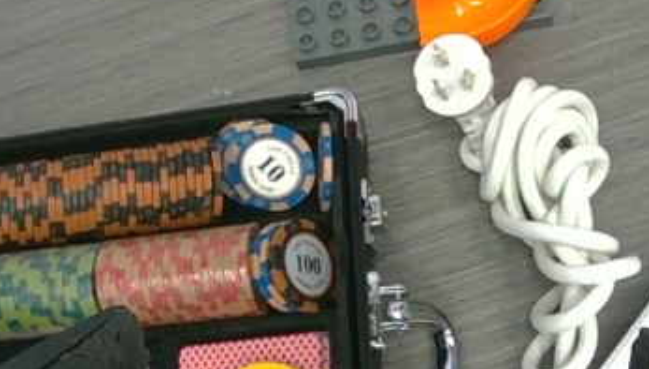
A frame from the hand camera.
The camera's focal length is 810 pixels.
The z-distance from the camera to the point at (302, 231) is 34.8 cm.
The 3D distance between the point at (350, 212) and the point at (27, 163) comes to 15.5 cm.
From the lens, the point at (133, 94) is about 43.5 cm away.
Relative to the camera, the point at (113, 36) is deeper than the point at (350, 212) by 10.8 cm.
Seen from the camera, the point at (27, 163) lies further off than the point at (504, 115) by about 5.7 cm.
